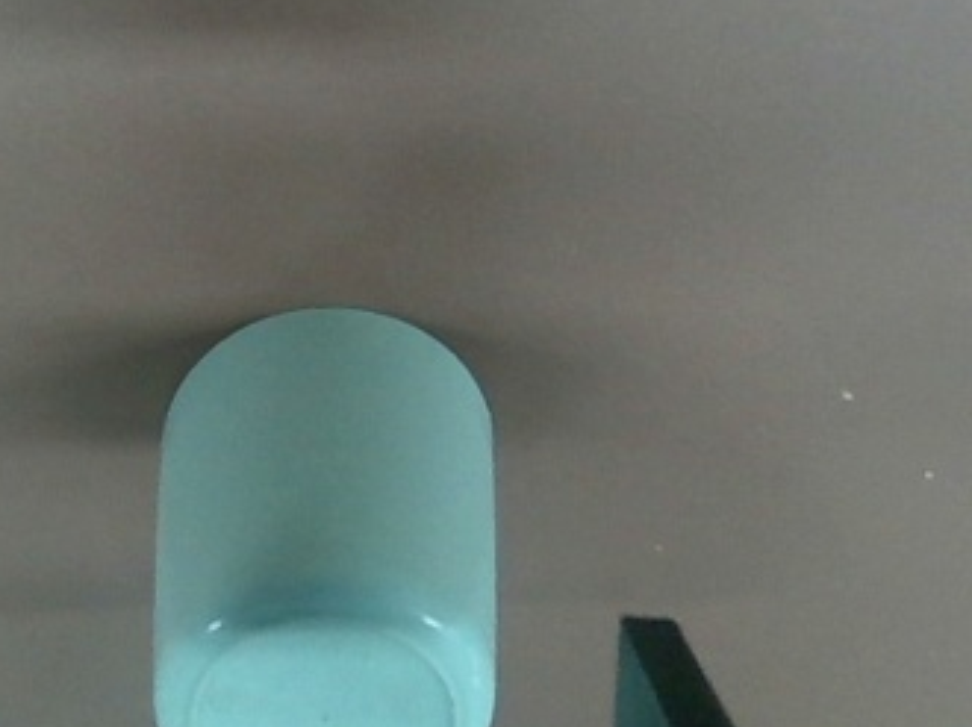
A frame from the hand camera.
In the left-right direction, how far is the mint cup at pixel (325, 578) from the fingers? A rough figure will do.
Right: 4 millimetres
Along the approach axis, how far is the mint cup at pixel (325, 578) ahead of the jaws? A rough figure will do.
About 14 millimetres
